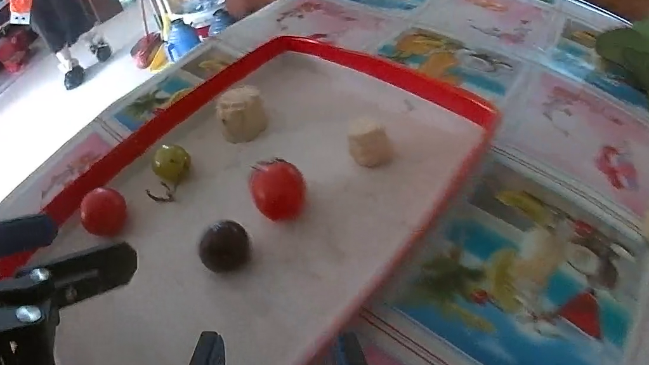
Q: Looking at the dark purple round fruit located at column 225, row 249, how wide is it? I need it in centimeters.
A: 2.6 cm
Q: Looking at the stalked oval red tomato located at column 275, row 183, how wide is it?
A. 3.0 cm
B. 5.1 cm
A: A
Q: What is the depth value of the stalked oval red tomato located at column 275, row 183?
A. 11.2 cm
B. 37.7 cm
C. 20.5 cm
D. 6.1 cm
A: C
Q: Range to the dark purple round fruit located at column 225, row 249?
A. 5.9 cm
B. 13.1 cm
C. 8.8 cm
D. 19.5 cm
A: D
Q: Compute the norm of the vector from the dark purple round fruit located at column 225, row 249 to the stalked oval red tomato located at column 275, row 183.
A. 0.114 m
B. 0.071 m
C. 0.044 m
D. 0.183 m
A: C
